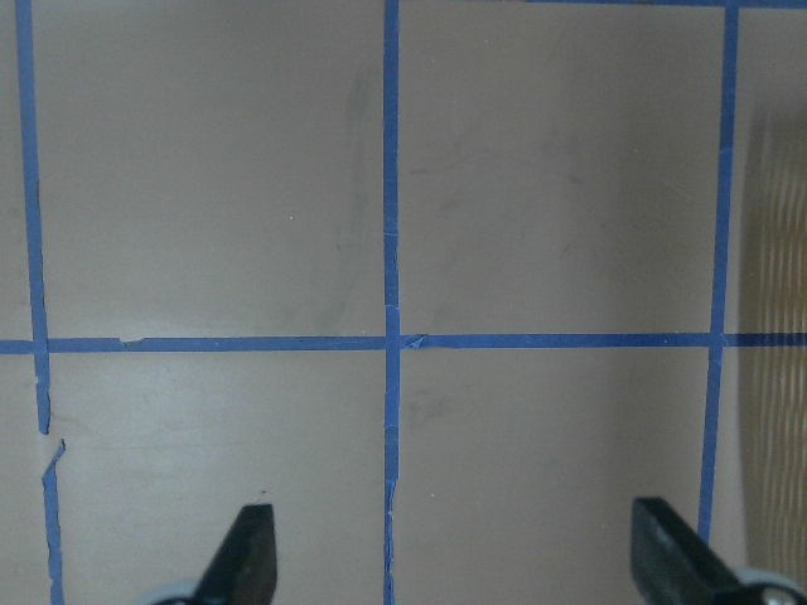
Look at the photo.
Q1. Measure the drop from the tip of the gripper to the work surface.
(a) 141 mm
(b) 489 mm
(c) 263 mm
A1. c

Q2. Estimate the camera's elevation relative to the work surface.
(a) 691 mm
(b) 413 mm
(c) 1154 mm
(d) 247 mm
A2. b

